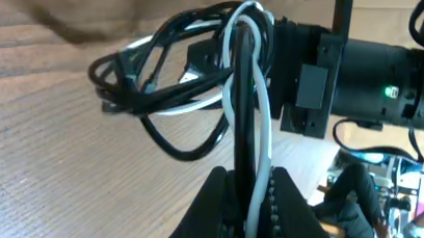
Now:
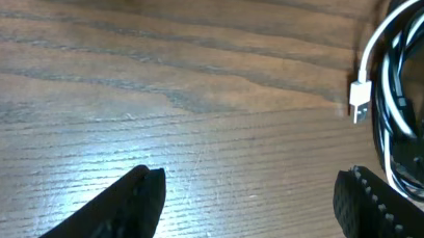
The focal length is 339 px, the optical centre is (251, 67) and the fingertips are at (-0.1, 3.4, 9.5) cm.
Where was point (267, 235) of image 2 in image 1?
[51, 206]
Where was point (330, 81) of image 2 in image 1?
[72, 54]
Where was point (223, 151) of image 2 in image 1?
out of view
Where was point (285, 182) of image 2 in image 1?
[53, 155]
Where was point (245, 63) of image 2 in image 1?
out of view
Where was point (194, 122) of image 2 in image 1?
out of view
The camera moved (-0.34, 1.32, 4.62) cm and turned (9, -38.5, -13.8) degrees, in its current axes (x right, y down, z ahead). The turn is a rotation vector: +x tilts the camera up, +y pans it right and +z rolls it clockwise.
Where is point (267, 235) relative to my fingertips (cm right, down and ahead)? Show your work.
Match in image 1: (51, 206)
Lens distortion: small, but the point shifts too little to triangulate reliably
Depth: about 20.9 cm
Right of the camera = (x - centre x) * depth / focal length = (267 - 251) * 20.9 / 339 = 1.0 cm
Down from the camera = (y - centre y) * depth / focal length = (235 - 67) * 20.9 / 339 = 10.4 cm
Offset = (right, down, depth) - fingertips = (1.0, 10.4, 20.9) - (-0.1, 3.4, 9.5) = (1.1, 7.0, 11.4) cm
Is that point where the fingertips would close? no
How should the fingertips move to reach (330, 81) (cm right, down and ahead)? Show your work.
Match in image 1: (72, 54)
Lens distortion: small, but the point shifts too little to triangulate reliably
Depth: about 21.0 cm
Right of the camera = (x - centre x) * depth / focal length = (330 - 251) * 21.0 / 339 = 4.9 cm
Down from the camera = (y - centre y) * depth / focal length = (81 - 67) * 21.0 / 339 = 0.9 cm
Offset = (right, down, depth) - fingertips = (4.9, 0.9, 21.0) - (-0.1, 3.4, 9.5) = (5.0, -2.5, 11.5) cm
Is that point where the fingertips would close? no
